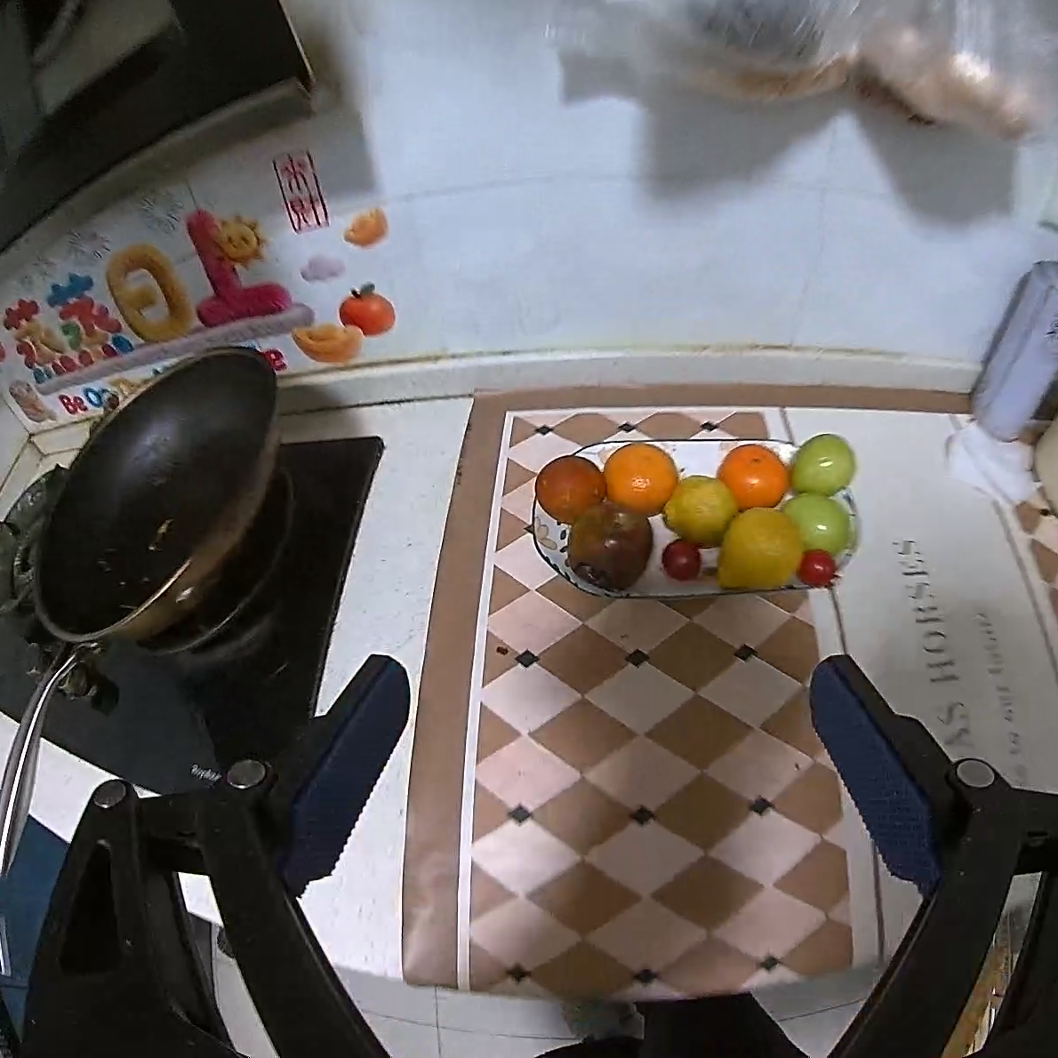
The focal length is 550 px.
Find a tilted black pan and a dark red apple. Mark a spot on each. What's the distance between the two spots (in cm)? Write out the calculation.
Tilted black pan: pixel (159, 490), depth ~ 42.1 cm
Dark red apple: pixel (610, 545), depth ~ 38.9 cm
Offset across the image ~ 46.4 cm
Depth offset = 42.1 - 38.9 = 3.2 cm
Straight-line distance = sqrt(offset across the image**2 + depth offset**2) = sqrt(46.4**2 + 3.2**2) = 46.5 cm
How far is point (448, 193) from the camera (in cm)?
40.2
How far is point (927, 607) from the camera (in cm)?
41.2
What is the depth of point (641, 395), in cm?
57.0
